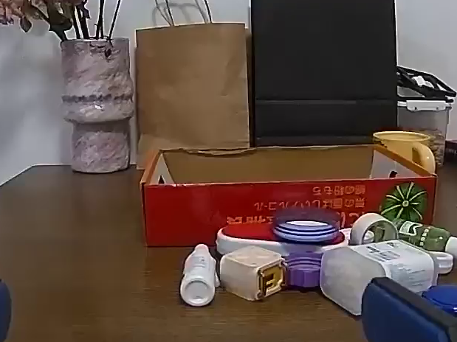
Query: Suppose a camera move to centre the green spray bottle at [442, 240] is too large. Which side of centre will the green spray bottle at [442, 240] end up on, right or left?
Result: left
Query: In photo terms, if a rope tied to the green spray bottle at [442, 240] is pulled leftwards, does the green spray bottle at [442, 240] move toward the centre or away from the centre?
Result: toward the centre
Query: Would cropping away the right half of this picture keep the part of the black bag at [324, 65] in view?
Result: no
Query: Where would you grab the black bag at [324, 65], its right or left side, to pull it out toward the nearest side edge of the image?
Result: right
